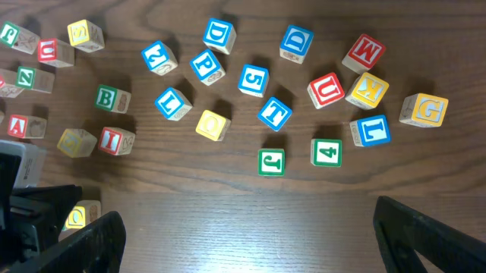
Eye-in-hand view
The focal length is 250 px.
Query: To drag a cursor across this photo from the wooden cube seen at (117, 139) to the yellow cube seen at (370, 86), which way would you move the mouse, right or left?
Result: right
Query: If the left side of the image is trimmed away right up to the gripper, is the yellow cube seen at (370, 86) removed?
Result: no
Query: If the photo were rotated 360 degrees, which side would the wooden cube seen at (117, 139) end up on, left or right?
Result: left
